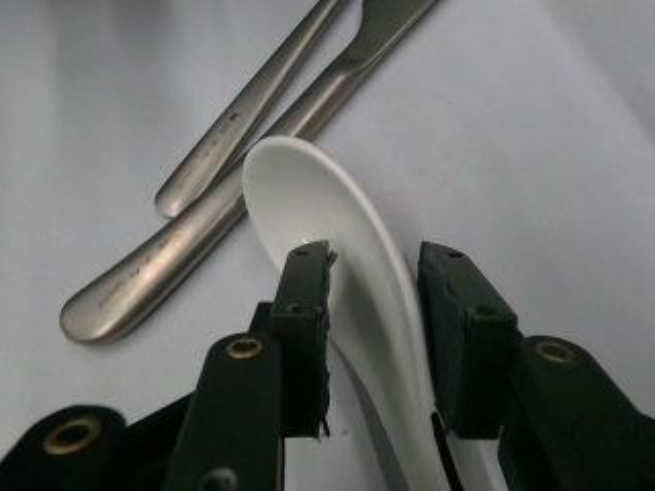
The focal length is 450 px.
1. Please compute the straight-line distance between the surface at (60, 136) and the surface at (627, 176). (in inches)
6.8
2. Tell me how far into the scene the surface at (416, 88) sits, measured from the camera. (in inches)
5.5
3. I'd like to know which is nearer the camera: the surface at (520, 95) or the surface at (355, 311).
surface at (355, 311)
